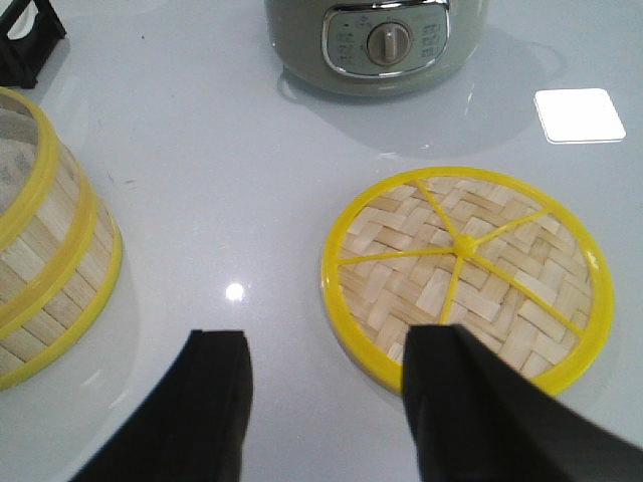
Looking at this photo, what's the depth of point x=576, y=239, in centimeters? 40.4 centimeters
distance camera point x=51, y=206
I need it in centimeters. 35.4 centimeters
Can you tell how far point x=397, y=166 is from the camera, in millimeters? 498 millimeters
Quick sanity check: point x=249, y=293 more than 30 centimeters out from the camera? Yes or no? yes
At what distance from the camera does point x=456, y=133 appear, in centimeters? 51.8 centimeters
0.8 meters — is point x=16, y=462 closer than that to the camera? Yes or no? yes
